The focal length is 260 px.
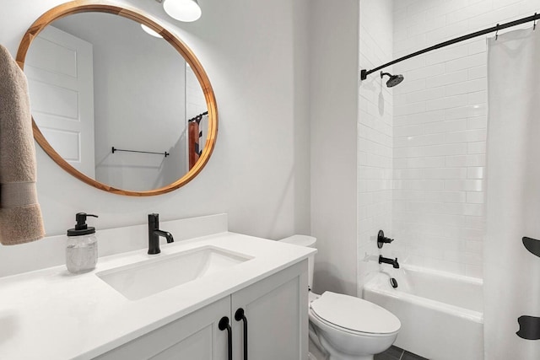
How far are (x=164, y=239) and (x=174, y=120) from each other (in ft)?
1.80

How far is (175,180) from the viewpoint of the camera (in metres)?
1.18

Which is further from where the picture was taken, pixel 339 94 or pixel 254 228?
pixel 339 94

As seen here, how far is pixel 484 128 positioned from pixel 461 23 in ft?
3.09

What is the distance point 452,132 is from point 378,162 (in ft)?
2.26

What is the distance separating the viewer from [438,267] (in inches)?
87.8

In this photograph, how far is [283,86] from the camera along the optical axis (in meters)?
1.81

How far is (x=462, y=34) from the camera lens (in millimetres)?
2184

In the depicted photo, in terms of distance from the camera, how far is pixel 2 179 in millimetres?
486

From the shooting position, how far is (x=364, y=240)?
1940mm

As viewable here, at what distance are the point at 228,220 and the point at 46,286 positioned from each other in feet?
2.69

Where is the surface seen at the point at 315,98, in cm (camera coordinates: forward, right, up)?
(204, 37, 65)

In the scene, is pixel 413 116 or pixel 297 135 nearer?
pixel 297 135

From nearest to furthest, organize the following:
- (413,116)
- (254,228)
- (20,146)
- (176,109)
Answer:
(20,146), (176,109), (254,228), (413,116)

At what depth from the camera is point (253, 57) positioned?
1.57 meters

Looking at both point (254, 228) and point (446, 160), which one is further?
point (446, 160)

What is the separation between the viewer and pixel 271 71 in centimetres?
170

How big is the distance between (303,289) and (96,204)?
33.6 inches

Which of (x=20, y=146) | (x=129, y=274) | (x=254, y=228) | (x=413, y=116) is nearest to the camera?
(x=20, y=146)

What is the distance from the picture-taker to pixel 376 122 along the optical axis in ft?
7.01

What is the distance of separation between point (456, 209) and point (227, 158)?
6.56 feet

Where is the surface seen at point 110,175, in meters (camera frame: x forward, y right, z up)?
(0.99, -0.62, 0.02)

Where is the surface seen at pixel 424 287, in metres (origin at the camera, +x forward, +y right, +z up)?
(2.15, 1.31, -0.90)
